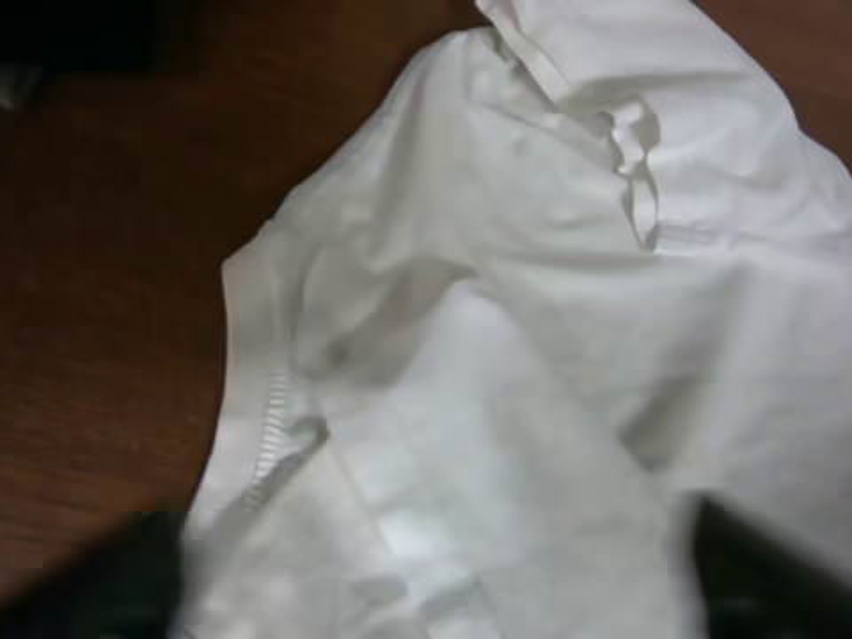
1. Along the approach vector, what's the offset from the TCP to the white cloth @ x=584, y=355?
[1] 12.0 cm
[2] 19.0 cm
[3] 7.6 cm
1
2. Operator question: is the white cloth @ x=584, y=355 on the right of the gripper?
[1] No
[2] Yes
2
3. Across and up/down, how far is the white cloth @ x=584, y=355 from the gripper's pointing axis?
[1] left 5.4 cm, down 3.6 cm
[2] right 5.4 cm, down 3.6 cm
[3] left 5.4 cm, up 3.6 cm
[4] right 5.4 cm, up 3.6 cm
2
